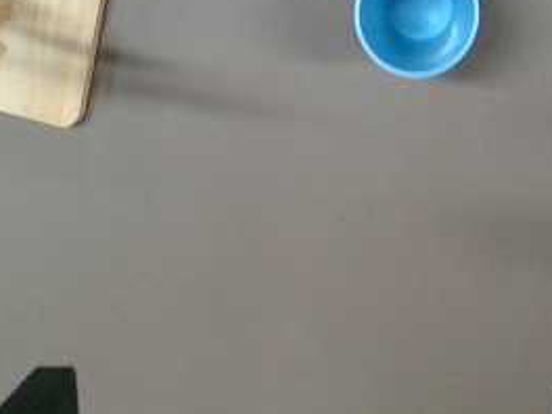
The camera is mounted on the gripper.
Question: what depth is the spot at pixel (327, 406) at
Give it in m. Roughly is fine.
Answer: About 0.70 meters.

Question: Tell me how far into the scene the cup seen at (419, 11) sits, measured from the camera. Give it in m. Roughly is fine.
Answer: About 0.58 meters.

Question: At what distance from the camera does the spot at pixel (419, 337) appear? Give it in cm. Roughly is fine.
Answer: About 66 centimeters.

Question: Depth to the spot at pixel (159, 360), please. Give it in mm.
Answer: About 712 millimeters.

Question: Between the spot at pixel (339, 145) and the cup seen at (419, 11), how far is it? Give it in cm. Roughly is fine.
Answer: About 12 centimeters.

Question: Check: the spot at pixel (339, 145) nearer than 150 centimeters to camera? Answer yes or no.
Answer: Yes.

